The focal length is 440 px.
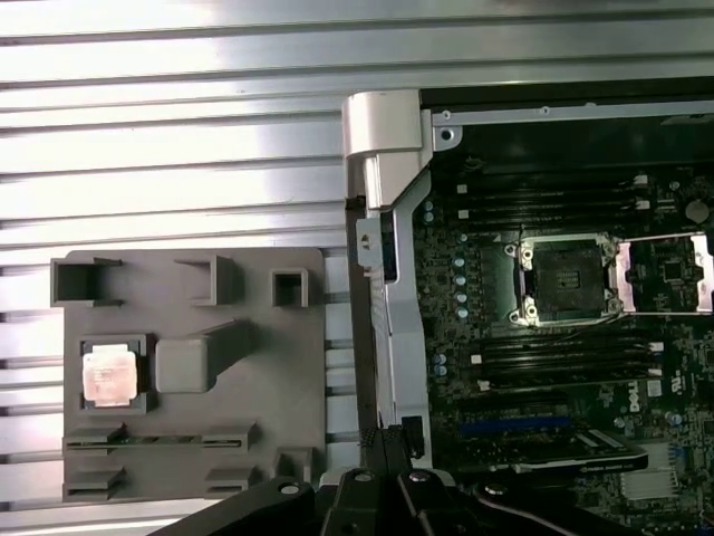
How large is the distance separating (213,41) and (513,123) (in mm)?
293

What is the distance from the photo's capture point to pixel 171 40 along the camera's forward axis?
1.265 ft

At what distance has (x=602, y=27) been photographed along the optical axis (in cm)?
39.3

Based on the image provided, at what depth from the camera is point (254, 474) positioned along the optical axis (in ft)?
1.20

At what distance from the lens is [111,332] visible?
14.60 inches

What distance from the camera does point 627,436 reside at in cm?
36.4

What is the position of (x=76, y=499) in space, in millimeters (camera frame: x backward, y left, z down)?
(-343, 218, 178)

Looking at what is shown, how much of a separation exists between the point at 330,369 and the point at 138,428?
168 mm

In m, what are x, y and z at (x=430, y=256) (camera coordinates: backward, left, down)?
(-0.364, -0.062, -0.013)

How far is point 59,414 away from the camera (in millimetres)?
375

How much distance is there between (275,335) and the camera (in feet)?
1.23

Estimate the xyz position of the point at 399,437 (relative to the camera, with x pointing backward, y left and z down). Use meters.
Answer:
(-0.152, -0.016, 0.057)

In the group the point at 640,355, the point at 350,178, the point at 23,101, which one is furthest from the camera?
the point at 23,101

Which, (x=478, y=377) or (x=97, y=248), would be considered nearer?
(x=478, y=377)

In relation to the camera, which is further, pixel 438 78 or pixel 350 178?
pixel 438 78

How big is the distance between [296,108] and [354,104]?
18.6 cm

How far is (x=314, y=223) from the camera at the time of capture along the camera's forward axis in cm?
38.5

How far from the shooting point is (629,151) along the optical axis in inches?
12.43

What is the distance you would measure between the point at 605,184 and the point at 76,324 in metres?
0.46

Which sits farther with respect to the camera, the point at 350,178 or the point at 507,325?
the point at 507,325

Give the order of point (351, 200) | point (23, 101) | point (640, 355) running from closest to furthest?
point (351, 200) < point (640, 355) < point (23, 101)

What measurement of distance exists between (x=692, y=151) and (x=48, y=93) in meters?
0.53

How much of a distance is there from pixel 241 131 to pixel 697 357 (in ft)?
1.42
